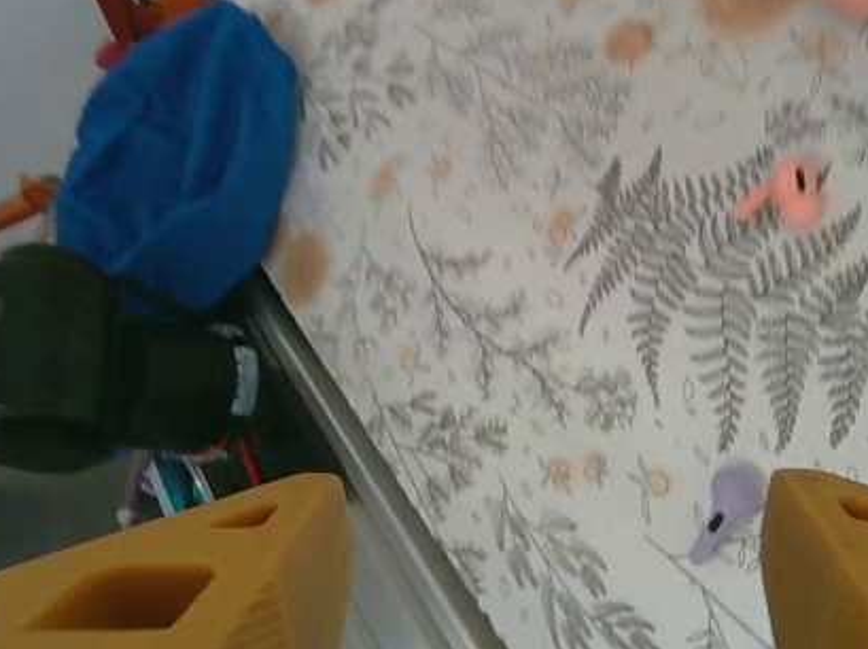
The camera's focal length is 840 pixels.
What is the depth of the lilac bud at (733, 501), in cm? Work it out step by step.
Actual size ≈ 3.1 cm
Edge pixels: (717, 553), (746, 460)
Apparent size = √((746 − 717)² + (553 − 460)²) = 97 px
Distance = focal length × actual size ÷ apparent size = 840 × 3.1 ÷ 97 = 26.8 cm
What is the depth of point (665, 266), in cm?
31.0
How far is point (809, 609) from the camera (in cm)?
7.9
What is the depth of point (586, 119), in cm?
35.0
